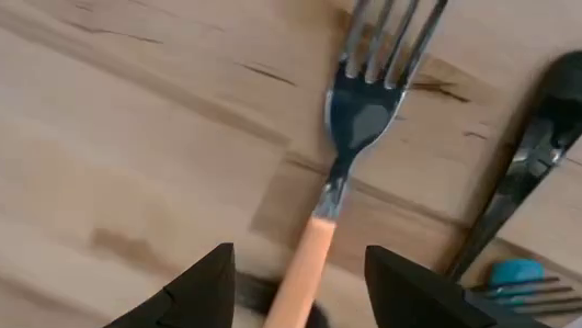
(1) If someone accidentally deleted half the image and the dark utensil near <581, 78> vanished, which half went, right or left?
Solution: Right.
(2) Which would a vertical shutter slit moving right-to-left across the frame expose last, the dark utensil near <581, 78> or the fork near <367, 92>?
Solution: The fork.
